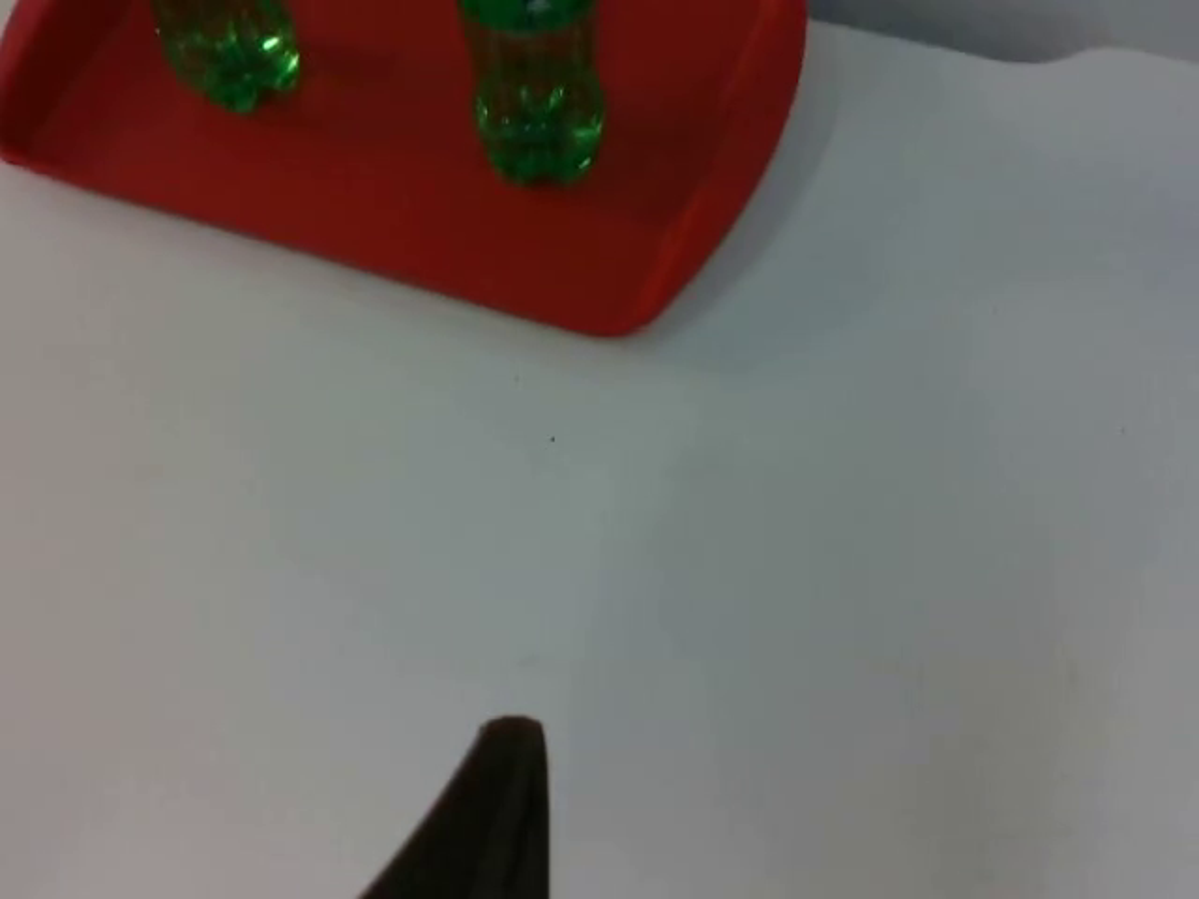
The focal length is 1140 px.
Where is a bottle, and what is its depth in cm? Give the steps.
Pixel: (538, 94)
Edges: (475, 95), (597, 81)
Size in the image = sqrt((597 - 475)^2 + (95 - 81)^2) = 123 px
Physical size ≈ 5.6 cm
Depth = focal length * physical size / size in the image = 1140 * 5.6 / 123 = 51.9 cm
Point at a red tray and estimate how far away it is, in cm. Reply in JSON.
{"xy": [364, 173], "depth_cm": 55.7}
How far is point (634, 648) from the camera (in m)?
0.445
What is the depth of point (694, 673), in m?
0.439
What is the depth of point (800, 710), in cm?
43.2
